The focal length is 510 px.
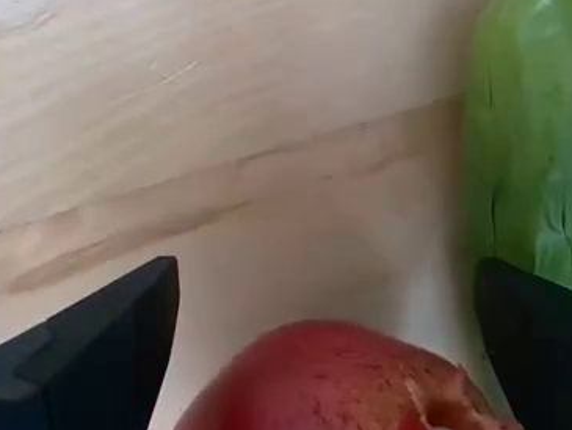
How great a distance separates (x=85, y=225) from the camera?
0.129 metres

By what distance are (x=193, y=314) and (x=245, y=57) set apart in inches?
2.77

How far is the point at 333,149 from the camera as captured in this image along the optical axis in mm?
128

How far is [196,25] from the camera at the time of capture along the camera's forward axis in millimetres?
115

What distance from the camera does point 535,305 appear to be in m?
0.084

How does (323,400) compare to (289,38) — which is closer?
(323,400)

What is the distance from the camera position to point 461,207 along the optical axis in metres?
0.136

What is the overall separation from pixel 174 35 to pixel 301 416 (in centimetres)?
8.5

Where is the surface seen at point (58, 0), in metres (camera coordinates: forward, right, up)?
(0.110, -0.051, 0.048)

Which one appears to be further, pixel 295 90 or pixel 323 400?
pixel 295 90

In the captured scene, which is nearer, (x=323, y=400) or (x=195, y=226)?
(x=323, y=400)

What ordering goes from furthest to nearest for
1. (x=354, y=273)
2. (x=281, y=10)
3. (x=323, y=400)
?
1. (x=354, y=273)
2. (x=281, y=10)
3. (x=323, y=400)

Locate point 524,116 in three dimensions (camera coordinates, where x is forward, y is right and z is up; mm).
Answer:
(102, 48, 20)

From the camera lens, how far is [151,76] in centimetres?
11.8

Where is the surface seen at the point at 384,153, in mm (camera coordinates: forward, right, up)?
(129, 25, 16)

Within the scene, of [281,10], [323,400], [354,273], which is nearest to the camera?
[323,400]

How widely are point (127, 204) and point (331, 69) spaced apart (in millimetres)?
61

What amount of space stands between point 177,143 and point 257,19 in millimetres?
35

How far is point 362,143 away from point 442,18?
3.5 centimetres

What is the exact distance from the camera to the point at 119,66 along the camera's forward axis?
116 millimetres

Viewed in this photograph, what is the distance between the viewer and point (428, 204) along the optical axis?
0.442ft

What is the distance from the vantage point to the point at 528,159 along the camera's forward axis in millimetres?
104
